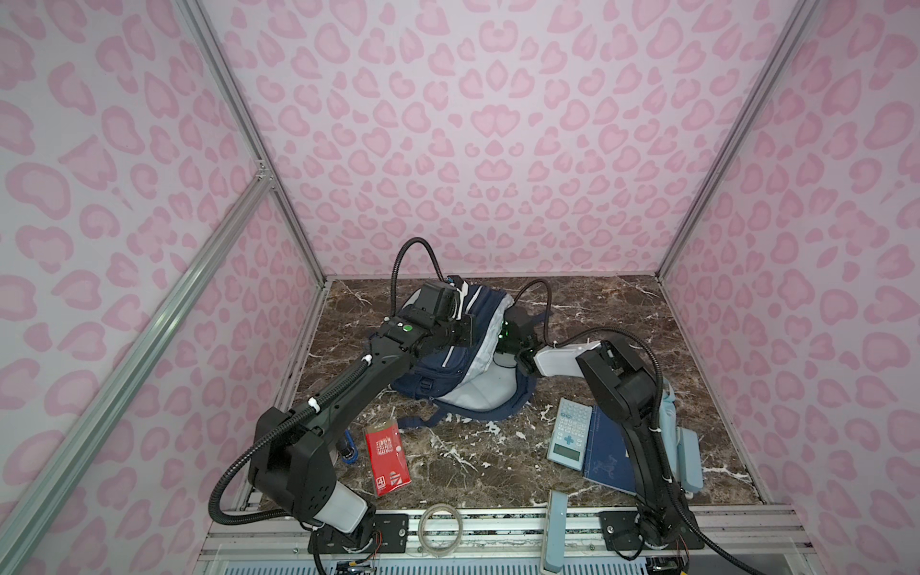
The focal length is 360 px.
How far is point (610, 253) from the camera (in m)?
1.21
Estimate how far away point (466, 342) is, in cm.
72.9
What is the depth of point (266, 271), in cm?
98.3
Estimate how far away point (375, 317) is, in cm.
112.5
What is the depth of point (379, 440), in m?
0.88
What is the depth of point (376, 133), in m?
0.91
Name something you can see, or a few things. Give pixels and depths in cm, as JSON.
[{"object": "blue book near calculator", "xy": [607, 461], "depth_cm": 83.4}, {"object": "grey-blue bar on rail", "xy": [557, 523], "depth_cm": 75.1}, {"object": "coiled white cable", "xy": [435, 506], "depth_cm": 76.5}]
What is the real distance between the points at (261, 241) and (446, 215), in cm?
51.1
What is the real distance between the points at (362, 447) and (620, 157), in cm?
99.8
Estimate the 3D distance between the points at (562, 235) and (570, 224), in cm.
4.1
